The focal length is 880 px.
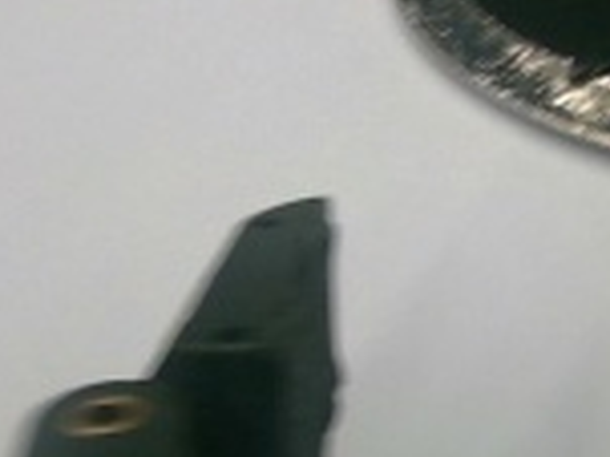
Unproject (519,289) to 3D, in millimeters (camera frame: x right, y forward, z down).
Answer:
(44, 175, 12)

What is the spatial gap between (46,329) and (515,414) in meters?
0.11

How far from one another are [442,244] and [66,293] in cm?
8.6

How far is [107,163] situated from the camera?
23.6 centimetres

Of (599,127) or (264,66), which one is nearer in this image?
(599,127)

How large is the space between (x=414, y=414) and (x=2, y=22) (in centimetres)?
20.0

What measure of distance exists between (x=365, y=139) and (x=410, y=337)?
2.41 inches

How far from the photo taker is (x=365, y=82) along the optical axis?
0.23 meters

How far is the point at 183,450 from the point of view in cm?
7.7

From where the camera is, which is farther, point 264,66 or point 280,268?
point 264,66

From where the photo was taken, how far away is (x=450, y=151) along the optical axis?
20.7 cm

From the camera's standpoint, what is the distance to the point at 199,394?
3.24 inches

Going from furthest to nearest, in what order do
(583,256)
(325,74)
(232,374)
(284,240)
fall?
(325,74)
(583,256)
(284,240)
(232,374)

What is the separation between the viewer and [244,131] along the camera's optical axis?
0.23 metres

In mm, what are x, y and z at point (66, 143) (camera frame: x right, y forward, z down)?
(-61, 247, -22)

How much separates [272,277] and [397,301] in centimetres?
9.1

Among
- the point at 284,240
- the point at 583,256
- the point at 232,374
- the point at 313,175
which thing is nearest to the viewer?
the point at 232,374

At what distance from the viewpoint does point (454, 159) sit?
0.670ft

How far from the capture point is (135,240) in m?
0.21

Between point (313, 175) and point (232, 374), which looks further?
point (313, 175)

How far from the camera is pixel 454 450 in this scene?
0.509ft

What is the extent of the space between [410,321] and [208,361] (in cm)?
10.0

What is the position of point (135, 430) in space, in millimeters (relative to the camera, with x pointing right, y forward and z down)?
(-14, 77, 17)
